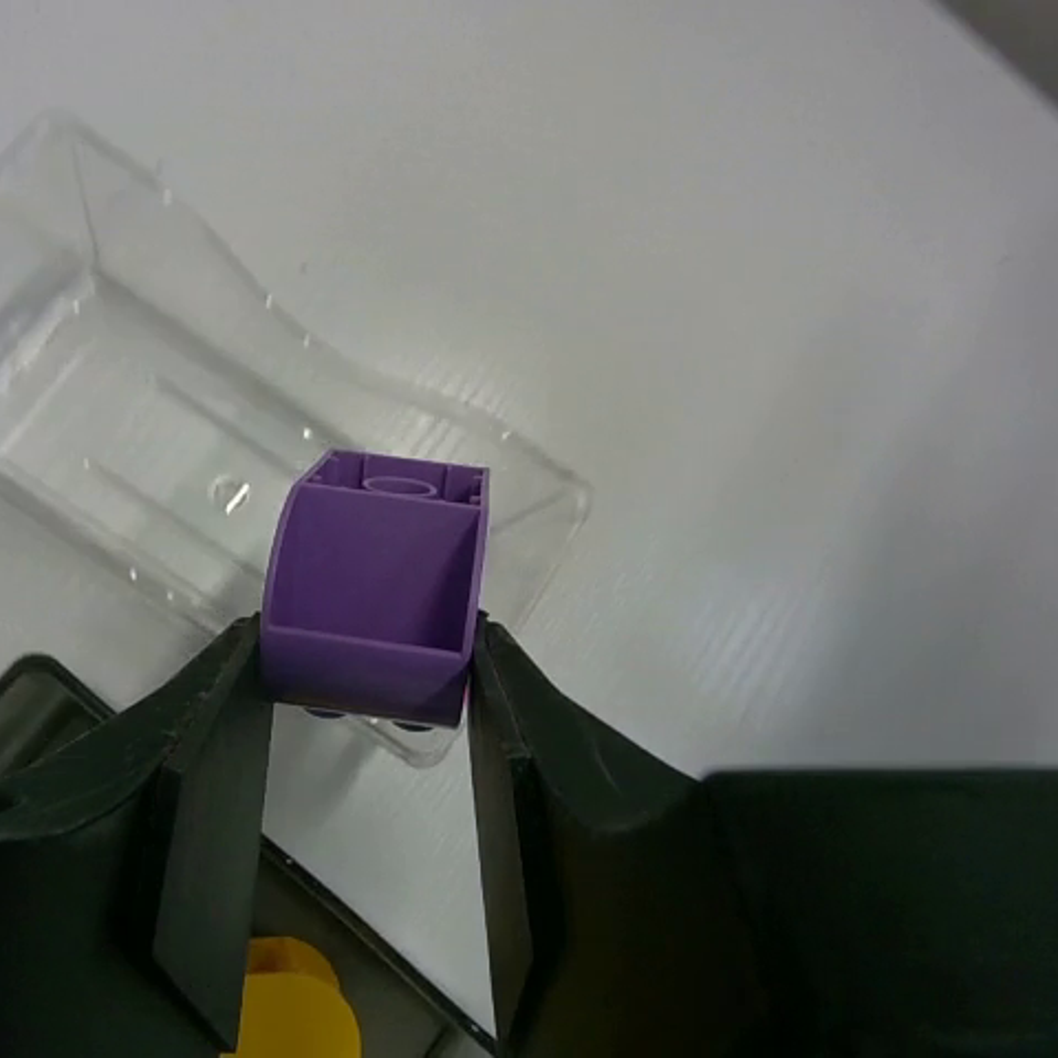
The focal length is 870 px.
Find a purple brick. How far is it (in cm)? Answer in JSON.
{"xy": [375, 578], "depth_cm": 13.4}
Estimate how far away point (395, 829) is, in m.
0.245
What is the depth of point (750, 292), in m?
0.302
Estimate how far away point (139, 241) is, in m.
0.255
